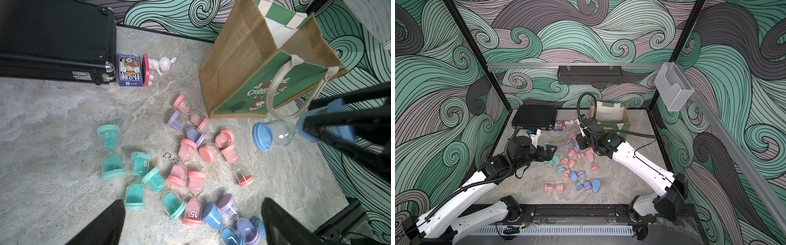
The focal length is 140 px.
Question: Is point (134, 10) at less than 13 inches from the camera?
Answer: Nope.

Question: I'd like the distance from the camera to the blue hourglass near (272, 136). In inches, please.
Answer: 8.0 inches.

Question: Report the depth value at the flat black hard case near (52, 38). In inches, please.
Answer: 11.4 inches.

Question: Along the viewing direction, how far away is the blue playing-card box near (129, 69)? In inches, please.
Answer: 14.7 inches.

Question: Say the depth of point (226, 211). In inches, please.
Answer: 12.4 inches.

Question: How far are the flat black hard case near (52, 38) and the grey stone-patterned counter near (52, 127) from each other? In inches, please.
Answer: 7.0 inches.

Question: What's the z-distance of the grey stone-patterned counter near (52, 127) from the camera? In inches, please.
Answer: 11.1 inches.

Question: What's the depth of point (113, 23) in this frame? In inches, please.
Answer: 14.4 inches.

